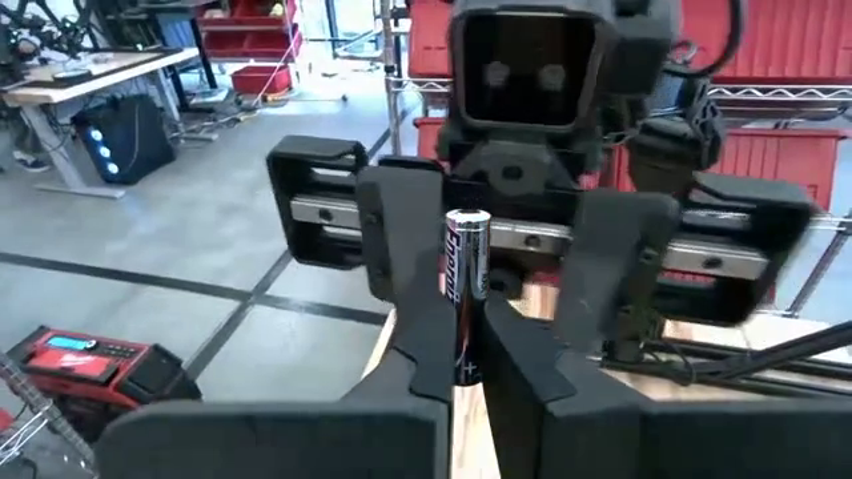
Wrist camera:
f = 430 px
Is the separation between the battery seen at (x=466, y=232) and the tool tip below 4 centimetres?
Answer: yes
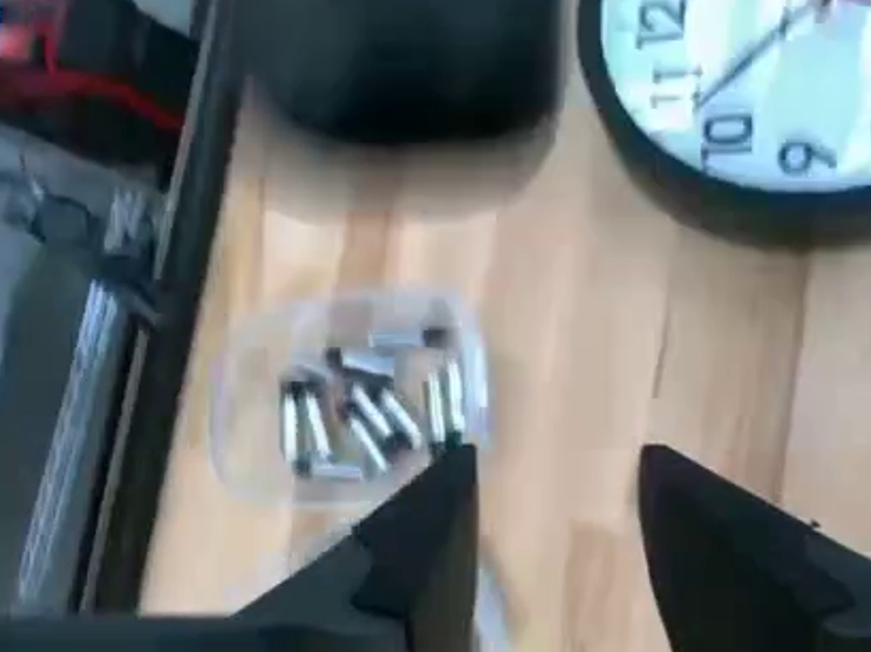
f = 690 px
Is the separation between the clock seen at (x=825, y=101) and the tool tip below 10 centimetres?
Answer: no
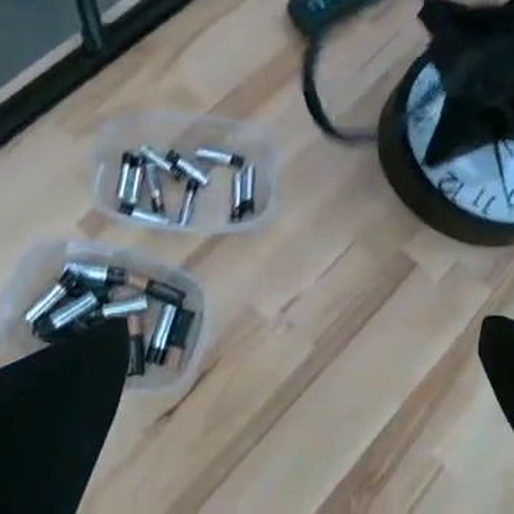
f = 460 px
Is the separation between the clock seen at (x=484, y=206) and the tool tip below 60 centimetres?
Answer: yes
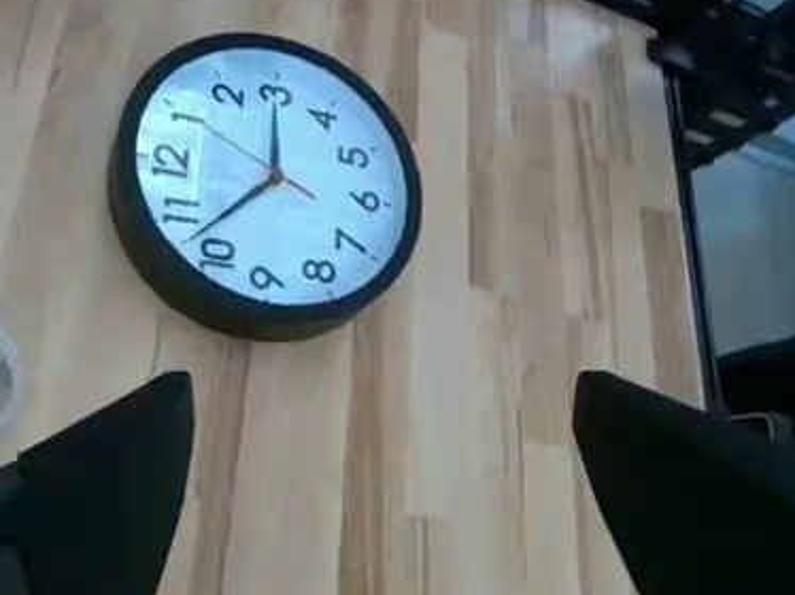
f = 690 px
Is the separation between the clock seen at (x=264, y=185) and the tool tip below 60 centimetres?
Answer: yes
